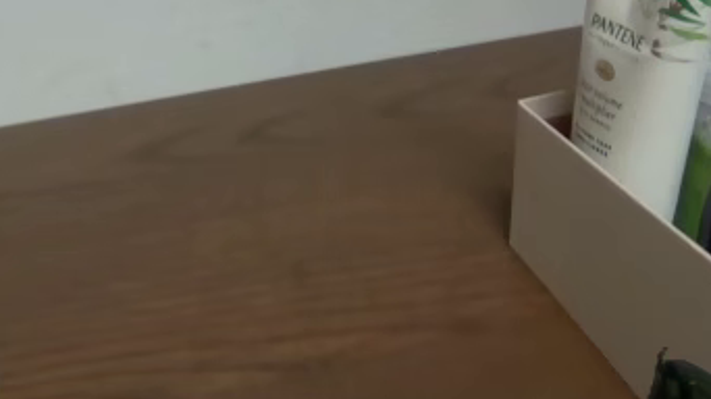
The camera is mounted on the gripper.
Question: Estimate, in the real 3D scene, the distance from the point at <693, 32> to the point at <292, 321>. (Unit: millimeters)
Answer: 226 mm.

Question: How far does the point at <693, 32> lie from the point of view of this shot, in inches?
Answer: 9.8 in.

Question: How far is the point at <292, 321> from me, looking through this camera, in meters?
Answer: 0.356 m.

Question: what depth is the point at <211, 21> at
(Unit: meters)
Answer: 0.572 m.

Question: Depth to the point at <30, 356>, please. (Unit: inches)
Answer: 13.5 in.

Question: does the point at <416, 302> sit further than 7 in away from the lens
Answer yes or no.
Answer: Yes.

